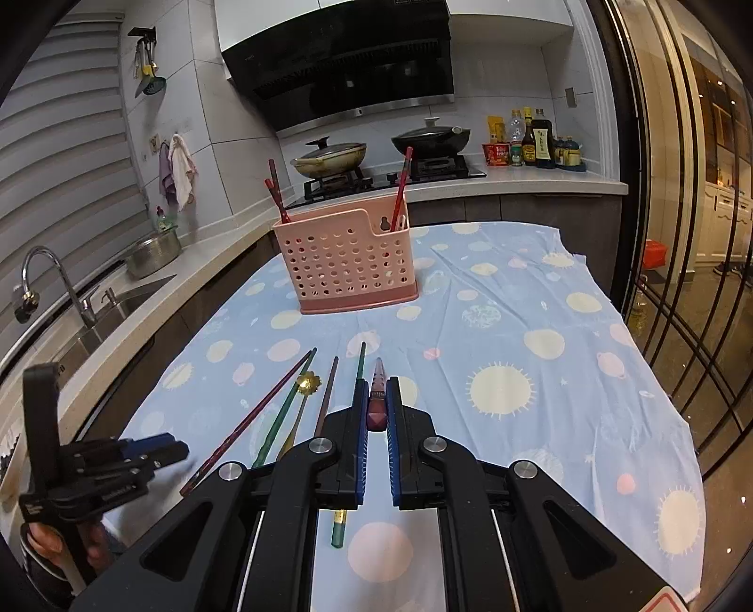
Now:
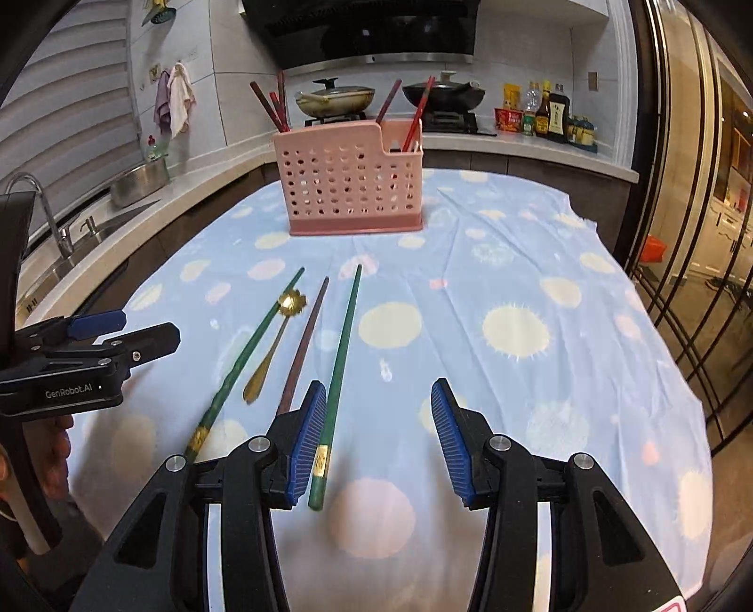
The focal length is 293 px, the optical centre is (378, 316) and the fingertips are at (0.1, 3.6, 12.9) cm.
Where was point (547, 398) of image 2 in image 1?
[524, 448]
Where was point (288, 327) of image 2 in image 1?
[307, 405]
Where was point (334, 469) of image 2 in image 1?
[350, 519]
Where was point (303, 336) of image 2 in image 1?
[320, 412]
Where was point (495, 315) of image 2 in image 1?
[482, 376]
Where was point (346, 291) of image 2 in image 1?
[353, 368]
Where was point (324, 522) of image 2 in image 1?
[344, 555]
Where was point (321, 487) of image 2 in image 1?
[341, 531]
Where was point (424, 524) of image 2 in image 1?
[421, 554]
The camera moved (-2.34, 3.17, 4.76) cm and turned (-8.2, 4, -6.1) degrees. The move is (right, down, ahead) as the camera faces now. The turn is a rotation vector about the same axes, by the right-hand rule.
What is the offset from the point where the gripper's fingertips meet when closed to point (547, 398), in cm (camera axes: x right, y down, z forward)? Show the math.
In image 1: (524, 448)
Lens distortion: noticeable, but triangulation still works here
With the camera's turn undone = (524, 448) rotated by (8.2, -4, 6.1) degrees = (481, 410)
Parallax in x = 481 - 547 = -66 px
Pixels from centre = 481 - 378 = 103 px
Depth = (focal length * move right - pixels from centre * move ahead) / parallax = (293 * (-2.34) - 103 * 4.76) / (-66) = (-685.62 - 490.28) / (-66) = -1175.9 / (-66) = 17.8 cm
Right of the camera ≈ 12.1 cm
Down from the camera ≈ 5.9 cm
Offset = (right, down, depth) - fingertips = (12.1, 5.9, 17.8) - (0.1, 3.6, 12.9) = (12.0, 2.3, 4.9) cm
Between the fingers? no
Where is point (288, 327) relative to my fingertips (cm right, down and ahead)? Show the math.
In image 1: (307, 405)
Lens distortion: too large to triangulate
Estimated depth ≈ 24.8 cm
Right of the camera ≈ -7.9 cm
Down from the camera ≈ 1.0 cm
Offset = (right, down, depth) - fingertips = (-7.9, 1.0, 24.8) - (0.1, 3.6, 12.9) = (-8.0, -2.6, 11.9) cm
Between the fingers? no
